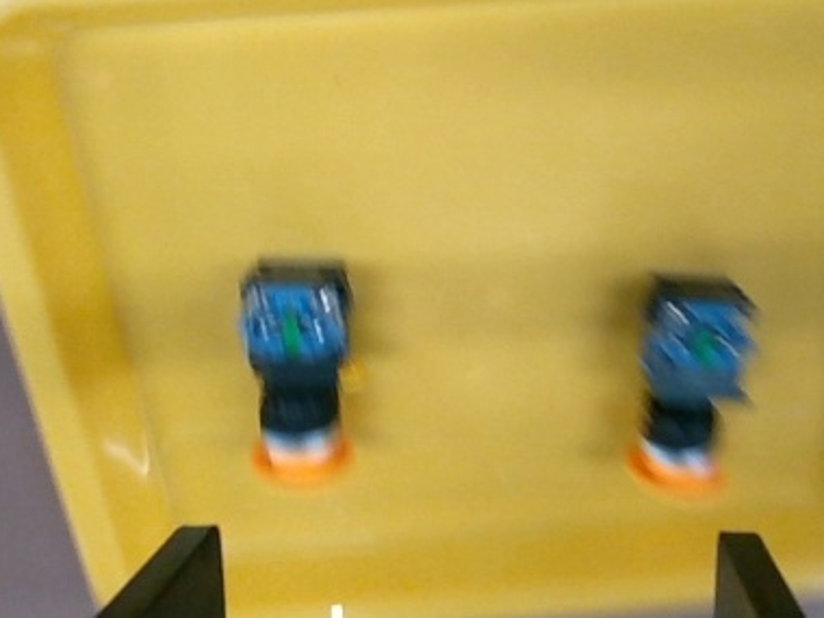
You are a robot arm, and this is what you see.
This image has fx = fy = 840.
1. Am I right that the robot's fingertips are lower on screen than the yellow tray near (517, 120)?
Yes.
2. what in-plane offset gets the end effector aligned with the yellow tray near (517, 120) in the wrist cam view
Correction is 0.6 centimeters to the right and 8.7 centimeters up.
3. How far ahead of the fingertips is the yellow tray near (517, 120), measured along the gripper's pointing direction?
Something like 14.3 centimeters.
